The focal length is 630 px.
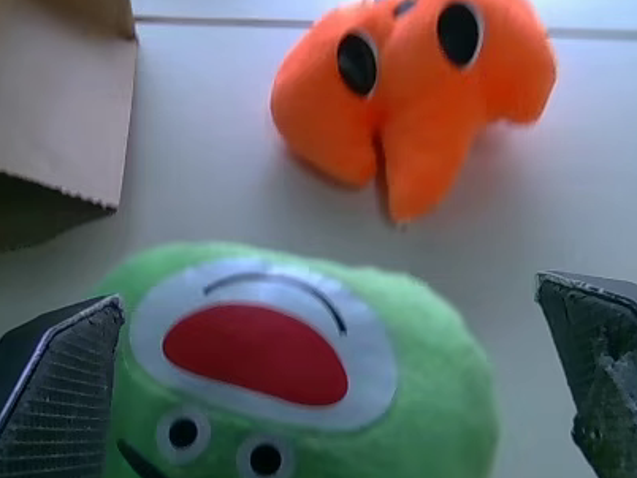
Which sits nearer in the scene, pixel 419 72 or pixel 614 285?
pixel 614 285

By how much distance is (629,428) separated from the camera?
0.256ft

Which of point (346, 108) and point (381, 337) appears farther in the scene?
point (346, 108)

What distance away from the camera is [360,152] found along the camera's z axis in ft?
0.68

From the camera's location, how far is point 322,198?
20.7 centimetres

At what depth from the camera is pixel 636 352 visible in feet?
0.25

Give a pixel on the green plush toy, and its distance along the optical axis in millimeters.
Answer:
(284, 436), 110 millimeters

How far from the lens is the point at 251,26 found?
269 millimetres

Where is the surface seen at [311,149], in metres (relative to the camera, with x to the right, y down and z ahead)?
(-0.003, -0.030, 0.214)

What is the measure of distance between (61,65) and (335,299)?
145 mm

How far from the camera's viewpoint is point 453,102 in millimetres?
196

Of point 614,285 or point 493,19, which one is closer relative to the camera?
point 614,285

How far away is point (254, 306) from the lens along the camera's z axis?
124 mm

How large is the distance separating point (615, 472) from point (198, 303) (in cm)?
7.8

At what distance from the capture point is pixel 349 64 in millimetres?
205

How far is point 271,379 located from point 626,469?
59 millimetres

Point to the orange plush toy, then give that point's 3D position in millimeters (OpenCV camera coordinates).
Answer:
[419,79], at (30, -48, 193)

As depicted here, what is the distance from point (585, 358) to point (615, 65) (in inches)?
7.53

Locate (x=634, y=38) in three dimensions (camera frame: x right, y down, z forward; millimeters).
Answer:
(124, -79, 258)
